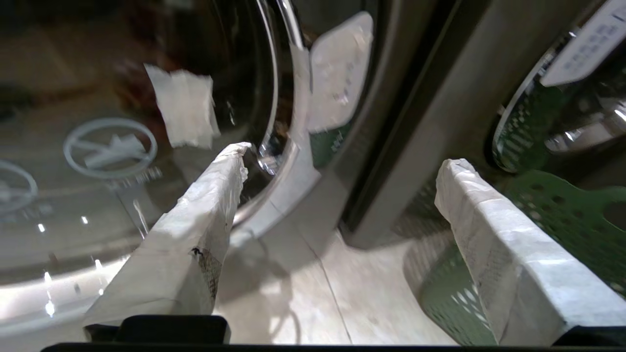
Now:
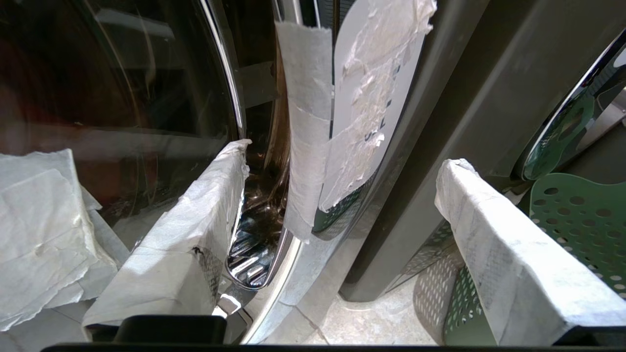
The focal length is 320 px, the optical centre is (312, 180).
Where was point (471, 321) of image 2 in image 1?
[436, 274]
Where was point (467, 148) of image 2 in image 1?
[439, 129]
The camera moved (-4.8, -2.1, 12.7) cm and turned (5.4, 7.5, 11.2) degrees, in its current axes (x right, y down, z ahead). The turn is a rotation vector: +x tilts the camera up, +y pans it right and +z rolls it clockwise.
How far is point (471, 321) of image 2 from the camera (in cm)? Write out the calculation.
Same point in image 1: (436, 274)
Lens distortion: small
With the camera's turn undone = (436, 274) rotated by (-5.4, -7.5, -11.2) degrees = (411, 281)
Disparity in x = 411 − 471 = -60 px
Pixels from centre = 411 − 312 = 99 px
Depth = (focal length × move right − pixels from centre × move ahead) ÷ disparity = (320 × (-4.8) − 99 × 12.7) ÷ (-60) = (-1536 − 1257.3) ÷ (-60) = -2793.3 ÷ (-60) = 46.6 cm
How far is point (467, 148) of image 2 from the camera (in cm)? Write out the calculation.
Same point in image 1: (439, 129)
Lens distortion: small
With the camera's turn undone = (439, 129) rotated by (-5.4, -7.5, -11.2) degrees = (383, 142)
Disparity in x = 383 − 467 = -84 px
Pixels from centre = 383 − 312 = 71 px
Depth = (focal length × move right − pixels from centre × move ahead) ÷ disparity = (320 × (-4.8) − 71 × 12.7) ÷ (-84) = (-1536 − 901.7) ÷ (-84) = -2437.7 ÷ (-84) = 29.0 cm
